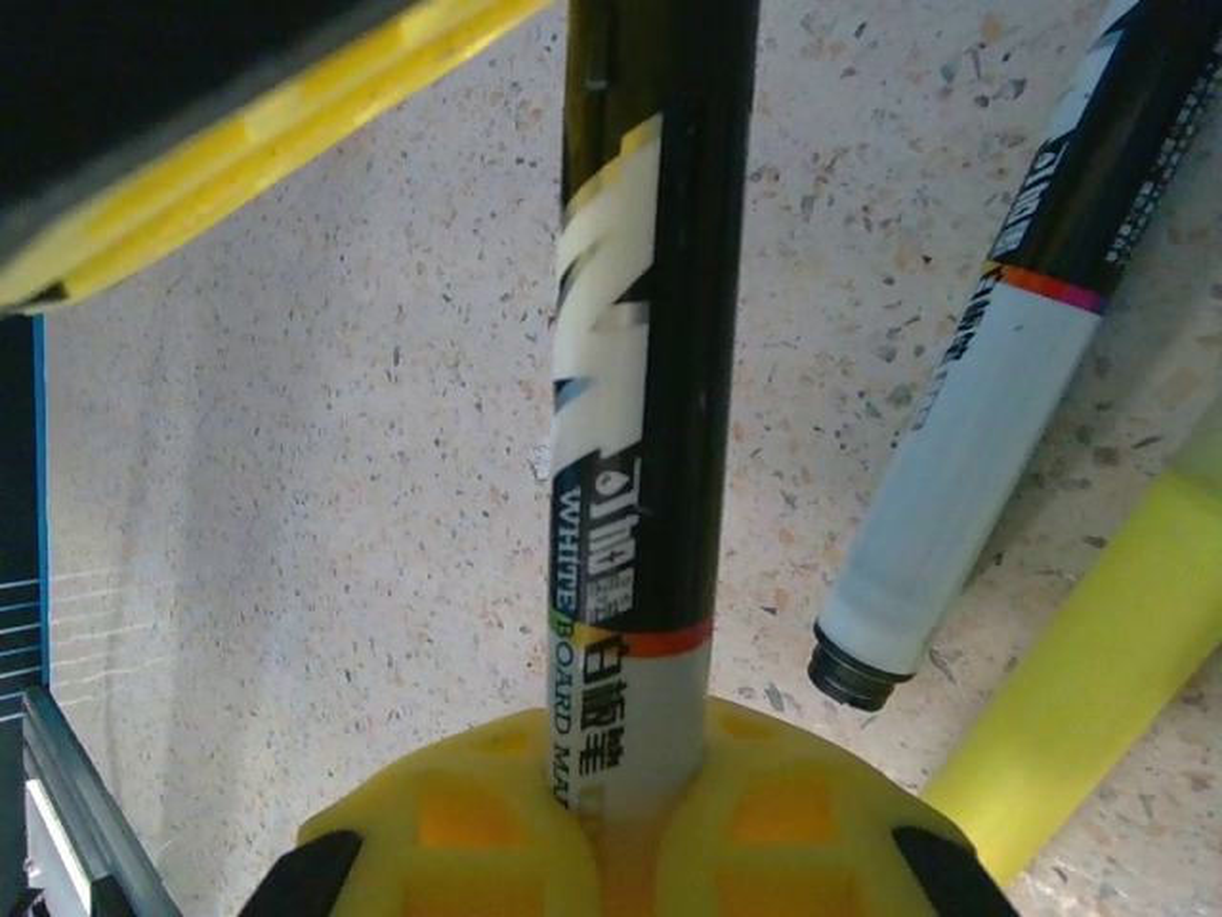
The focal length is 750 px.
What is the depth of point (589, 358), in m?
0.063
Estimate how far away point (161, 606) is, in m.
0.357
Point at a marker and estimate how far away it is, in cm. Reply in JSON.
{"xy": [1131, 109], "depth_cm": 8.3}
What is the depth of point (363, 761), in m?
0.237
